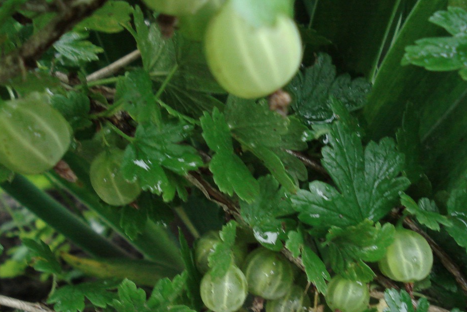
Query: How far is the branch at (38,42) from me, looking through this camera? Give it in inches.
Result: Looks like 4.4 inches.
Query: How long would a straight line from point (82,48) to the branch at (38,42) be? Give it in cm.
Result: About 6.3 centimeters.
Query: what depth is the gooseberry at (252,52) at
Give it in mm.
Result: Close to 100 millimeters.
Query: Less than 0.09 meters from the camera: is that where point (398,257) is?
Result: No
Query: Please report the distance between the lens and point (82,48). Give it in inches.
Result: Depth: 6.8 inches.
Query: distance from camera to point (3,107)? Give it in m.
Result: I'd say 0.133 meters.
